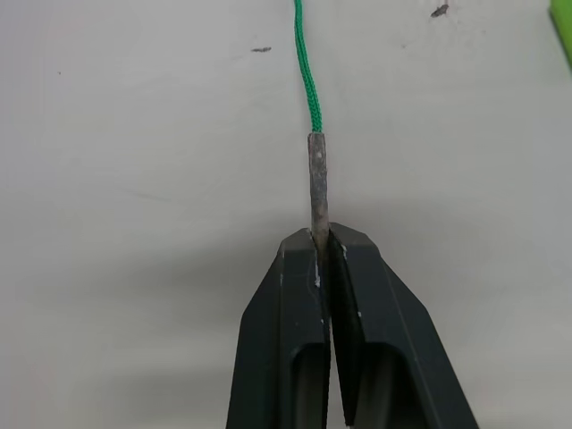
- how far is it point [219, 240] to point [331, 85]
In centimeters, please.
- 5.8 cm
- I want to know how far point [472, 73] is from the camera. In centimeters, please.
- 11.3 cm
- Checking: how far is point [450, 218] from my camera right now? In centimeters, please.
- 10.2 cm
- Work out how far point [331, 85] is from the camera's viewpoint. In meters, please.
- 0.107 m
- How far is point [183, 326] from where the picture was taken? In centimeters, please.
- 9.3 cm
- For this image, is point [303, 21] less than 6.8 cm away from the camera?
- No
